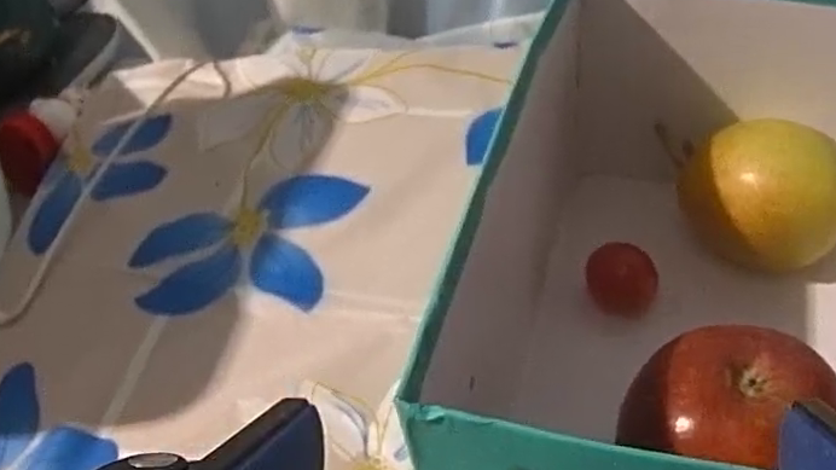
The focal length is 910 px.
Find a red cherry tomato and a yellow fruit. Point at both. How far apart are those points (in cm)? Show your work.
Red cherry tomato: at (621, 277), depth ≈ 32.8 cm
Yellow fruit: at (770, 196), depth ≈ 31.5 cm
Offset in the image plane ≈ 6.0 cm
Depth offset = 32.8 − 31.5 = 1.3 cm
Straight-line distance = √(offset in the image plane² + depth offset²) = √(6.0² + 1.3²) = 6.1 cm
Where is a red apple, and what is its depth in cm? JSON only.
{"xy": [715, 392], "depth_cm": 24.1}
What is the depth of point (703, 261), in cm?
35.3
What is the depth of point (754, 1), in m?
0.324
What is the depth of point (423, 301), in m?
0.342
